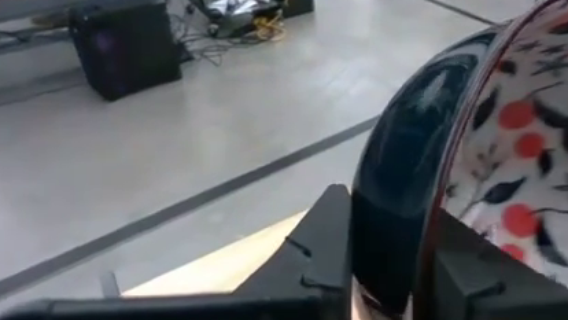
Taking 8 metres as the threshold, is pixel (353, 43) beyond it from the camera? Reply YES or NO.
NO
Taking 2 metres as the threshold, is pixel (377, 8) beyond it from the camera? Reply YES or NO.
YES
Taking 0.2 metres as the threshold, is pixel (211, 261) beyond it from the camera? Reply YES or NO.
YES
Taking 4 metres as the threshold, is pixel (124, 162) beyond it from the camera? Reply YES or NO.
NO
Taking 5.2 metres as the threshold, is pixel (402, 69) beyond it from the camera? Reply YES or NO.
NO
